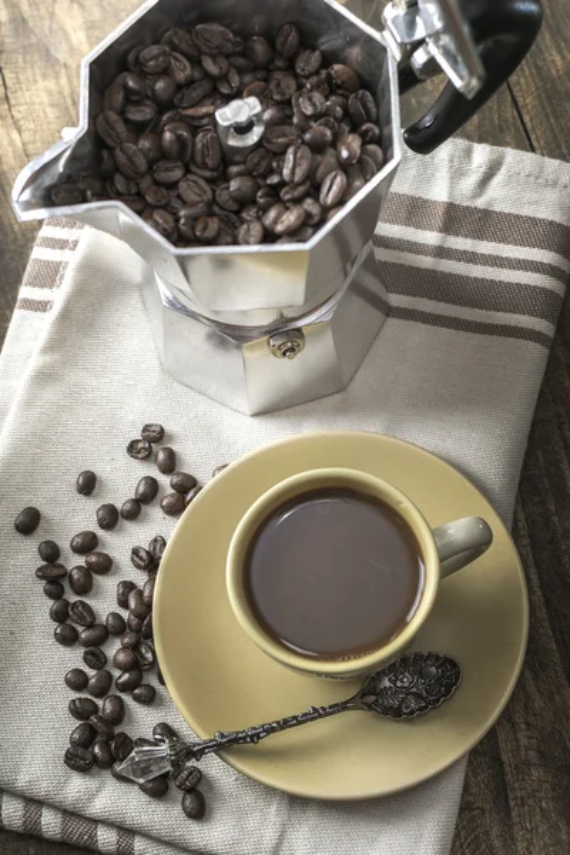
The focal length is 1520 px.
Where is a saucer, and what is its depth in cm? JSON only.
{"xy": [277, 691], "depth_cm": 53.5}
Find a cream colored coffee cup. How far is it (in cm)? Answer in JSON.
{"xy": [432, 549], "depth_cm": 49.5}
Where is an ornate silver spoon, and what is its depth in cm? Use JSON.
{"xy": [375, 696], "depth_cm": 52.9}
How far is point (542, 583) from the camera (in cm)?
58.0
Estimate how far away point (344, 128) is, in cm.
50.3
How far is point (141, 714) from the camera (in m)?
0.556
